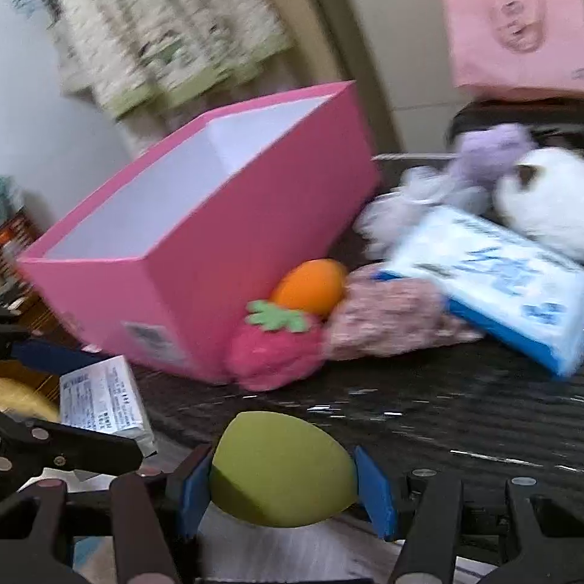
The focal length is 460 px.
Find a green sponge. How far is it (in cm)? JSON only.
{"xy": [281, 471], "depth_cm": 13.2}
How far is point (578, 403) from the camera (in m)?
0.193
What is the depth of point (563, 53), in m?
0.611
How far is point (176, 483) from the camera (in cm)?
10.8
